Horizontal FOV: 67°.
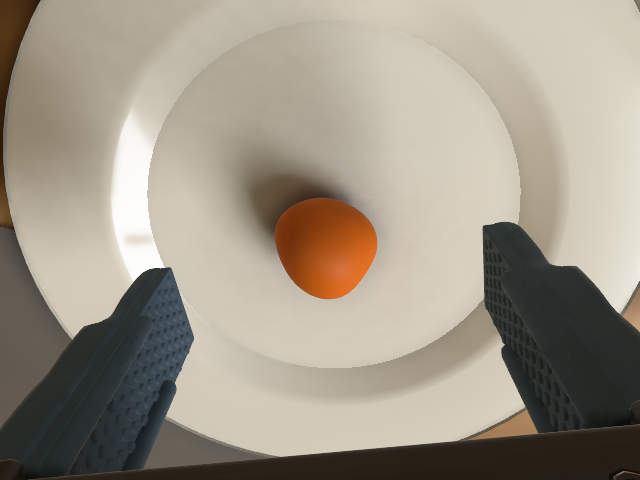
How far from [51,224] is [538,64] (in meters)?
0.20

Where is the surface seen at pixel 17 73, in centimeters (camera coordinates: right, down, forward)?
(-10.8, -6.0, 17.4)

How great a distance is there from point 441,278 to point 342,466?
0.17 meters

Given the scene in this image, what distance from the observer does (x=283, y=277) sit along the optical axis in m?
0.22

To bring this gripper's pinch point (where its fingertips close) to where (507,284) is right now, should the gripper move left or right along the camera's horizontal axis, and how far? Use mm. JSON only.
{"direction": "right", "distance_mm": 41}

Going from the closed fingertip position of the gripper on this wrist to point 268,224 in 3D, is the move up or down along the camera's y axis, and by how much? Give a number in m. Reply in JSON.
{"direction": "up", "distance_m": 0.021}

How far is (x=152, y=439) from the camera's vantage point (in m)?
0.12

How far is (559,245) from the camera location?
0.20 m

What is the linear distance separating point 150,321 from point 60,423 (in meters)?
0.04

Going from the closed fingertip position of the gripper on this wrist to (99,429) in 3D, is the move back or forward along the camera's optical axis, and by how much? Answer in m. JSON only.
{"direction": "back", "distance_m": 0.049}

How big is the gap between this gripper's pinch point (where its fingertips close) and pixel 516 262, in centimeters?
5.7

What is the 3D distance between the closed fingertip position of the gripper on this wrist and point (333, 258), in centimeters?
2.2

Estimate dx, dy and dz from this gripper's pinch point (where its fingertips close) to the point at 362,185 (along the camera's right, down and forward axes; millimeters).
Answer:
(15, -37, 48)

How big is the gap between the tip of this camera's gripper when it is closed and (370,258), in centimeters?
3.7

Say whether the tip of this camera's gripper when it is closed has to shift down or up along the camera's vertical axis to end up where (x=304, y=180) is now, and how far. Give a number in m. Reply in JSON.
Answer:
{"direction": "up", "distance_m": 0.039}

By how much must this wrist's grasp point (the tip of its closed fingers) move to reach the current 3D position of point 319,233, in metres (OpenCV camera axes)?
(-0.003, -0.017, 0.022)

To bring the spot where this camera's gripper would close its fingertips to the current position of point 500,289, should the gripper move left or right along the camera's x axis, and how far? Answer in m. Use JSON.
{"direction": "right", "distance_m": 0.046}

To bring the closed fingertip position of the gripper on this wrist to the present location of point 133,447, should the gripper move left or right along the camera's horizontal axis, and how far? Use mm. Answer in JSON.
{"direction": "left", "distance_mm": 47}

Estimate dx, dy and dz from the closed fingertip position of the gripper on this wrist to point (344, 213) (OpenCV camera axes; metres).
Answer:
(0.006, -0.024, 0.030)

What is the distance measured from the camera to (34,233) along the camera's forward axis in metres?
0.20
